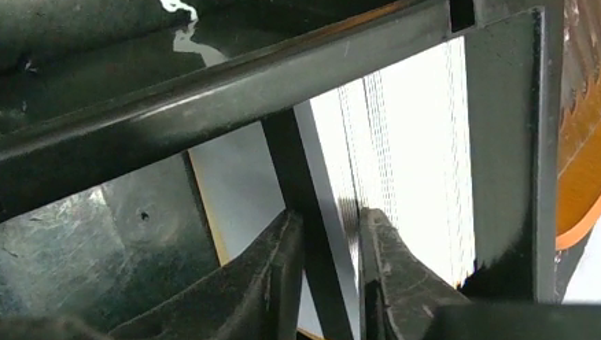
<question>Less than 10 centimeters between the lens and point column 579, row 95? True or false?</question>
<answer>False</answer>
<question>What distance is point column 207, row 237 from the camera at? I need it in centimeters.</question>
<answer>Its depth is about 19.5 centimeters.</answer>
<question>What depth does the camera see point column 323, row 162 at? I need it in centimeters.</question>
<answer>I'd estimate 13.5 centimeters.</answer>
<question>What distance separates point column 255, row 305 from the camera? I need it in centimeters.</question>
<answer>I'd say 8.9 centimeters.</answer>
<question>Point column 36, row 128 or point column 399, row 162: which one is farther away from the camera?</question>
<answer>I'd go with point column 399, row 162.</answer>
